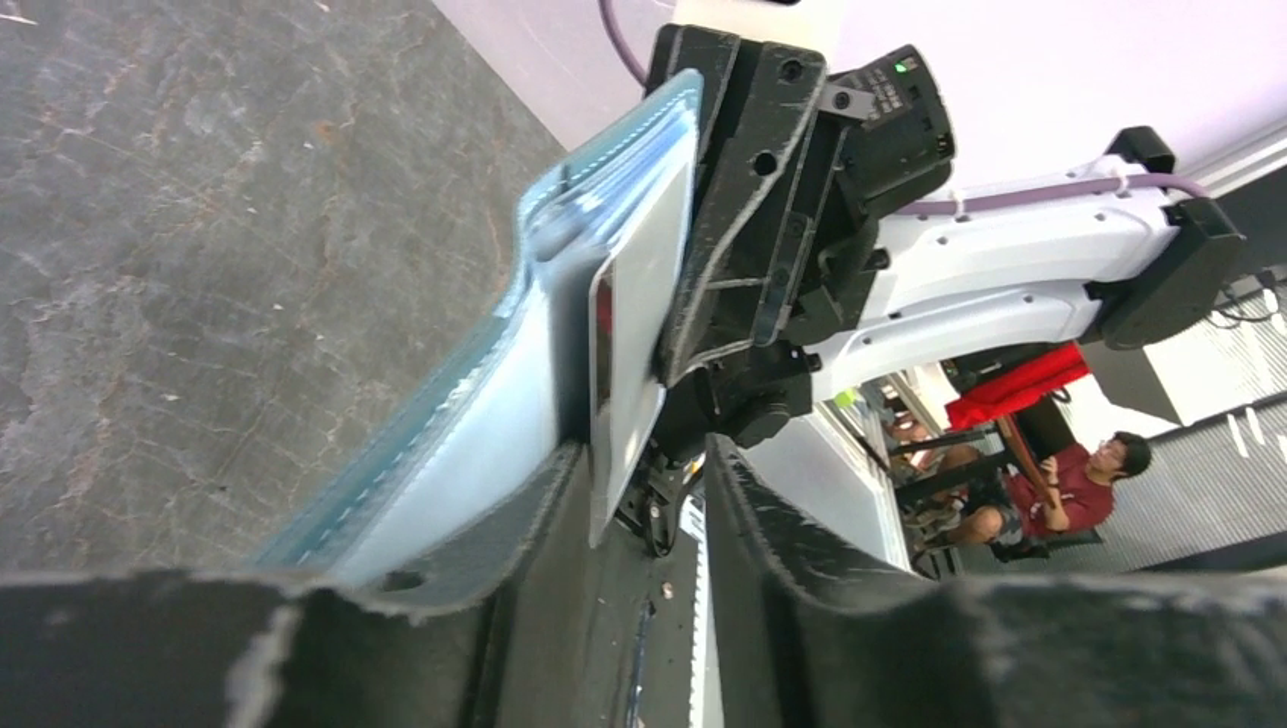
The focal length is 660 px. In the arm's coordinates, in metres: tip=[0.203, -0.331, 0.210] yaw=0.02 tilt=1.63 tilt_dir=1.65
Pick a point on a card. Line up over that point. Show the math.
Card: pixel (630, 326)
Spot straight below the gripper: (257, 669)
Gap right in the image: about -0.014 m (measured in the arm's xy plane; from this camera angle, the point appears right of the landing spot)
Gap up in the image: about 0.023 m
Image right, in the arm's axes = (cos(yaw), sin(yaw)) = (cos(0.02), sin(0.02)) = (1.000, 0.020)
Image up, in the arm's axes = (-sin(yaw), cos(yaw)) = (-0.020, 1.000)
Move = gap right * image right + gap up * image up = -0.014 * (1.000, 0.020) + 0.023 * (-0.020, 1.000) = (-0.014, 0.023) m
Target = tip + move = (0.203, -0.331) + (-0.014, 0.023) = (0.189, -0.308) m
Distance to move = sqrt((-0.014)^2 + 0.023^2) = 0.027 m
Lined up before moving (within 0.02 m)? 0.027 >= 0.02, so no
